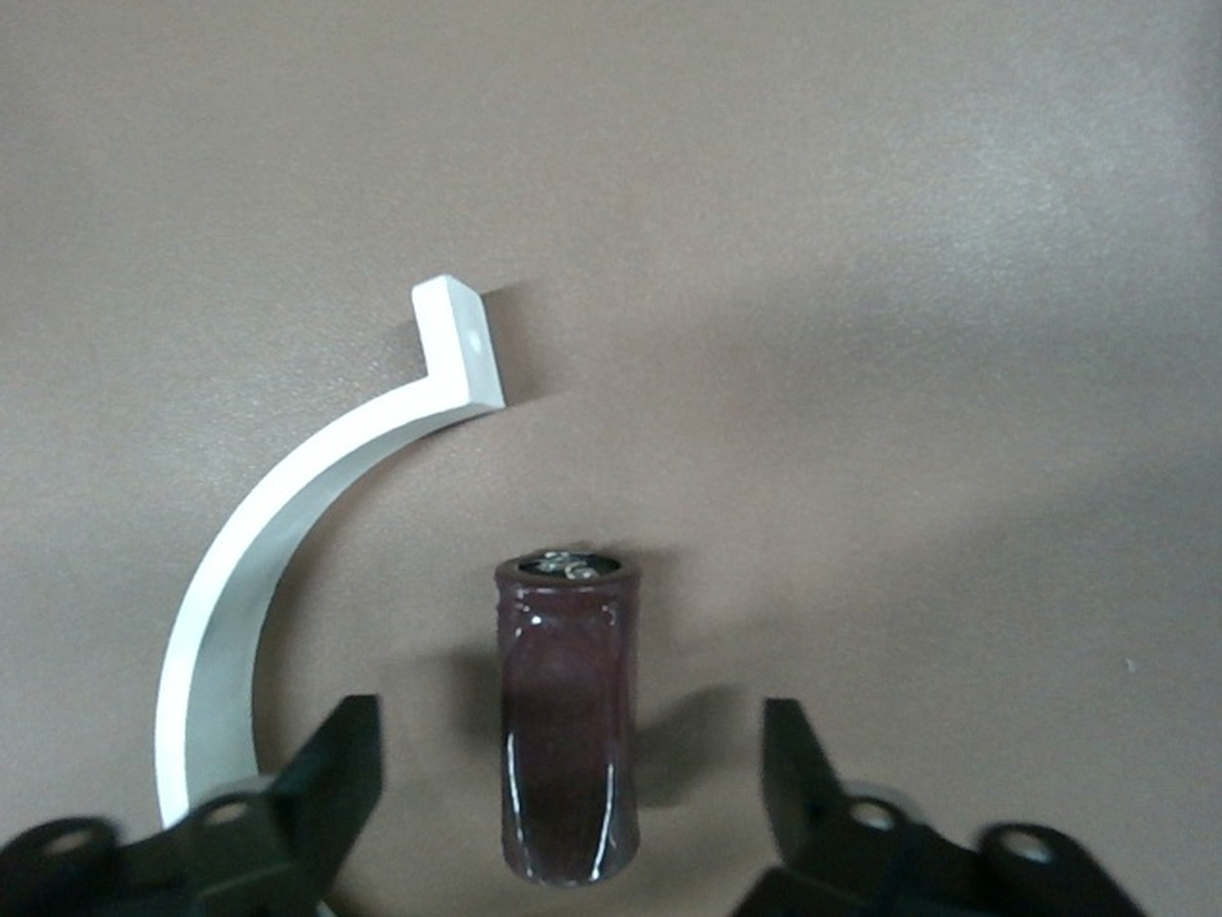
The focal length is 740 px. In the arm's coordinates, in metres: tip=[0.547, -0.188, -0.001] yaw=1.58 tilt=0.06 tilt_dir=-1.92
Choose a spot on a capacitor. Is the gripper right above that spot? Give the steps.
Capacitor: at (568, 711)
Going straight down, the gripper lands at: (570, 746)
Offset right in the image ≈ 0.002 m
Offset up in the image ≈ 0.016 m
Image right, in the arm's axes = (cos(yaw), sin(yaw)) = (cos(1.58), sin(1.58)) = (-0.009, 1.000)
Image up, in the arm's axes = (-sin(yaw), cos(yaw)) = (-1.000, -0.009)
Move = offset right * image right + offset up * image up = 0.002 * (-0.009, 1.000) + 0.016 * (-1.000, -0.009) = (-0.016, 0.002) m
Target = tip + move = (0.547, -0.188) + (-0.016, 0.002) = (0.531, -0.186) m
Length of the move = sqrt((-0.016)^2 + 0.002^2) = 0.016 m
Lined up (within 0.02 m)? 0.016 < 0.02, so yes
